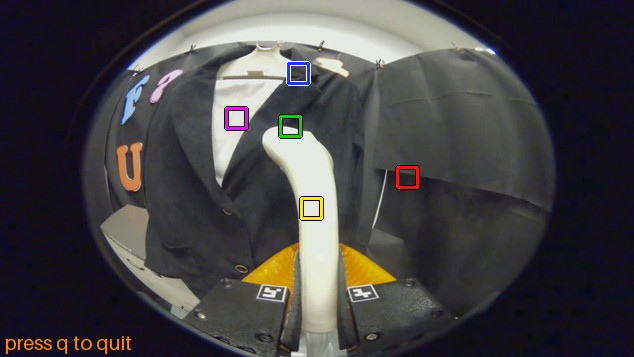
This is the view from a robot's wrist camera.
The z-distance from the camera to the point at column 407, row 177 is 67.8 cm.
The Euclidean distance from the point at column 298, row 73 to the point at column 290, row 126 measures 10.6 cm.
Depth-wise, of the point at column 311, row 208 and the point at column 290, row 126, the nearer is the point at column 311, row 208.
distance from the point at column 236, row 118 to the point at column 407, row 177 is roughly 72.8 cm
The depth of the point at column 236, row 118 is 18.3 cm.
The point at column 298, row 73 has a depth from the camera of 19.1 cm.
